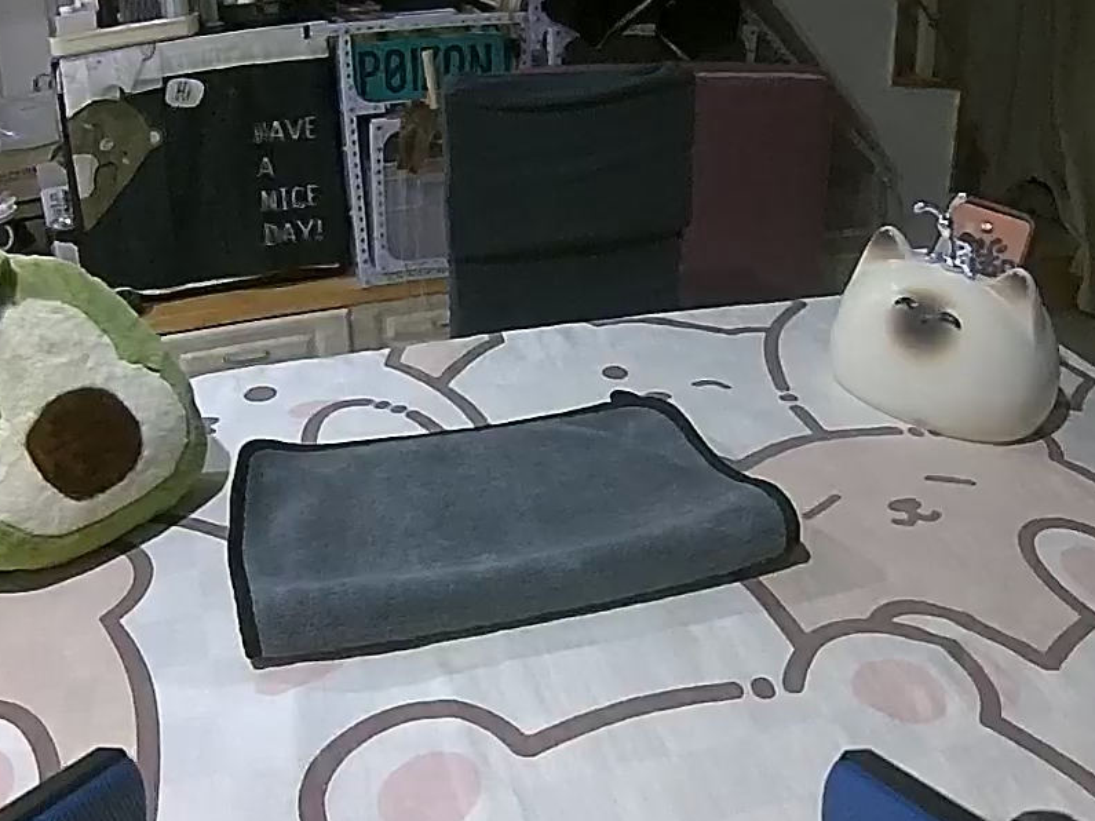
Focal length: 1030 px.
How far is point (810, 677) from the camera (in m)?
0.486
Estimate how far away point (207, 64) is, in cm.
202.9
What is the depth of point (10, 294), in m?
0.547
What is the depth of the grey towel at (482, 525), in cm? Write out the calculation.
Physical size: about 31.0 cm
Opposite edges: (228, 559), (777, 486)
Size in pixels = sqrt((777 - 228)^2 + (559 - 486)^2) = 554 px
Distance = focal length * physical size / size in pixels = 1030 * 31.0 / 554 = 57.6 cm
